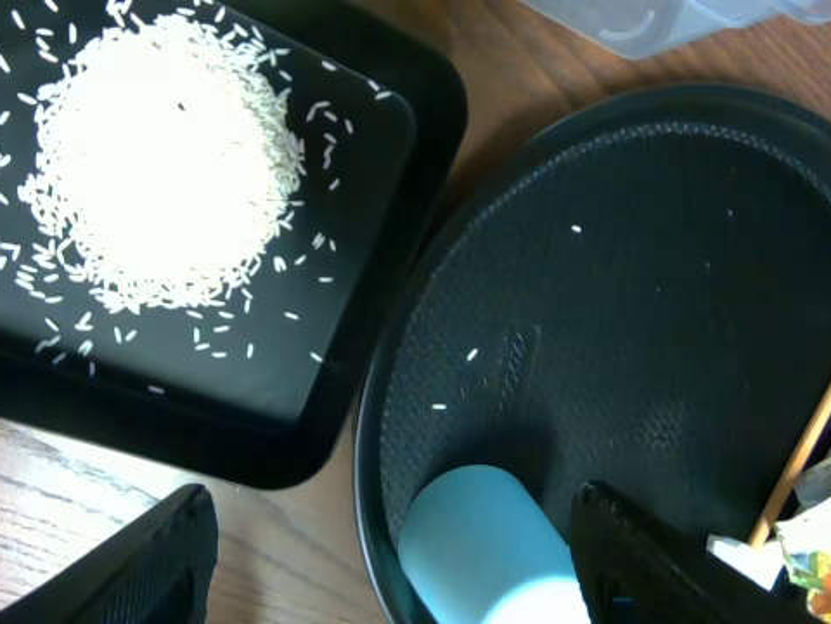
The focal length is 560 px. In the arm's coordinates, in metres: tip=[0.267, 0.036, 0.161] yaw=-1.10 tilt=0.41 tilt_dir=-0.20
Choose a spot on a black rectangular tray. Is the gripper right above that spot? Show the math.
Black rectangular tray: pixel (243, 422)
Where the gripper would land: (296, 338)
Offset right in the image ≈ -0.025 m
Offset up in the image ≈ -0.038 m
Image right, in the arm's axes = (cos(yaw), sin(yaw)) = (cos(-1.10), sin(-1.10)) = (0.454, -0.891)
Image up, in the arm's axes = (-sin(yaw), cos(yaw)) = (0.891, 0.454)
Move = offset right × image right + offset up × image up = -0.025 × (0.454, -0.891) + (-0.038) × (0.891, 0.454) = (-0.045, 0.005) m
Goal = tip + move = (0.267, 0.036) + (-0.045, 0.005) = (0.222, 0.041) m
Distance to move = √((-0.045)² + 0.005²) = 0.045 m
Lined up (within 0.02 m)? 0.045 ≥ 0.02, so no
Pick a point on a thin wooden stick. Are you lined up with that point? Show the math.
Thin wooden stick: pixel (824, 409)
Where the gripper would land: (296, 338)
Offset right in the image ≈ 0.314 m
Offset up in the image ≈ -0.054 m
Image right, in the arm's axes = (cos(yaw), sin(yaw)) = (cos(-1.10), sin(-1.10)) = (0.454, -0.891)
Image up, in the arm's axes = (-sin(yaw), cos(yaw)) = (0.891, 0.454)
Move = offset right × image right + offset up × image up = 0.314 × (0.454, -0.891) + (-0.054) × (0.891, 0.454) = (0.094, -0.304) m
Goal = tip + move = (0.267, 0.036) + (0.094, -0.304) = (0.361, -0.268) m
Distance to move = √(0.094² + (-0.304)²) = 0.318 m
Lined up (within 0.02 m)? 0.318 ≥ 0.02, so no
